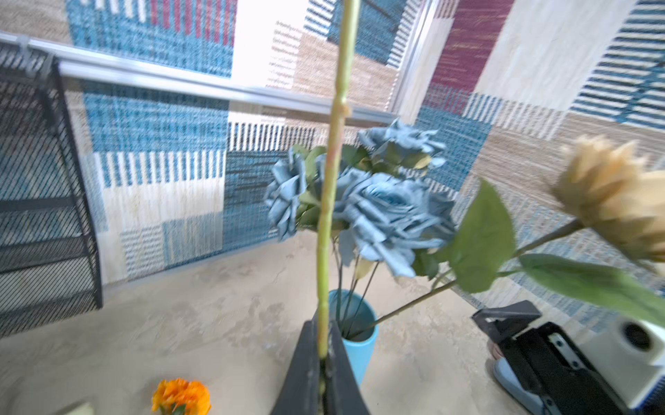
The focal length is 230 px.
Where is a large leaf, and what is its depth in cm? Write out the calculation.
Position in the image: (481, 248)
Endpoints: (461, 288), (503, 204)
Size in the image = sqrt((503 - 461)**2 + (288 - 204)**2) = 94 px
True size ~ 7.4 cm
Depth = focal length * true size / size in the image = 230 * 7.4 / 94 = 18.1 cm
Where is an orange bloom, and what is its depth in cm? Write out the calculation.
Position in the image: (176, 392)
Endpoints: (153, 395), (209, 398)
Size in the image = sqrt((209 - 153)**2 + (398 - 395)**2) = 56 px
True size ~ 7.2 cm
Depth = focal length * true size / size in the image = 230 * 7.2 / 56 = 29.6 cm
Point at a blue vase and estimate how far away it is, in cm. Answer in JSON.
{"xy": [358, 348], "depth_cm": 23.9}
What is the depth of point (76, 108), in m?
0.339
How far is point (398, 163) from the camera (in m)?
0.256
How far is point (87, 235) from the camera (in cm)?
39.1
